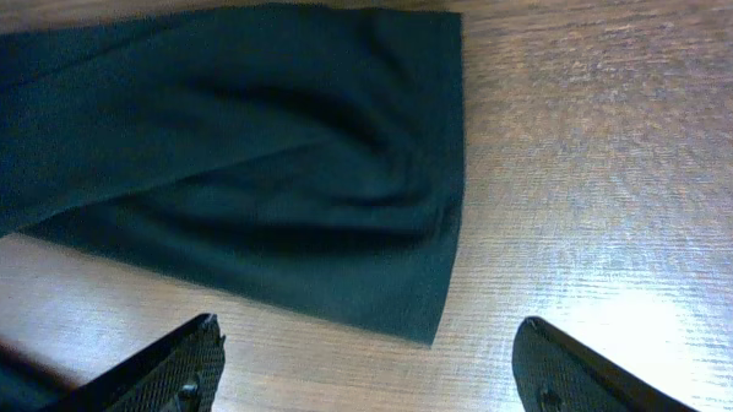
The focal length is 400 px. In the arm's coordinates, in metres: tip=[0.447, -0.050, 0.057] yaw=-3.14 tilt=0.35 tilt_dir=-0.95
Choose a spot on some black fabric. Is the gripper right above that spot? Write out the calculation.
Black fabric: pixel (222, 144)
Going straight down, the gripper lands at: (401, 256)
Error right in the image ≈ -0.074 m
Error up in the image ≈ 0.042 m
Image right, in the arm's axes = (cos(yaw), sin(yaw)) = (cos(-3.14), sin(-3.14)) = (-1.000, -0.002)
Image up, in the arm's axes = (-sin(yaw), cos(yaw)) = (0.002, -1.000)
Move = error right * image right + error up * image up = -0.074 * (-1.000, -0.002) + 0.042 * (0.002, -1.000) = (0.074, -0.042) m
Goal = tip + move = (0.447, -0.050) + (0.074, -0.042) = (0.521, -0.092) m
Distance to move = sqrt(0.074^2 + (-0.042)^2) = 0.085 m
Lined up (within 0.02 m)? 0.085 >= 0.02, so no
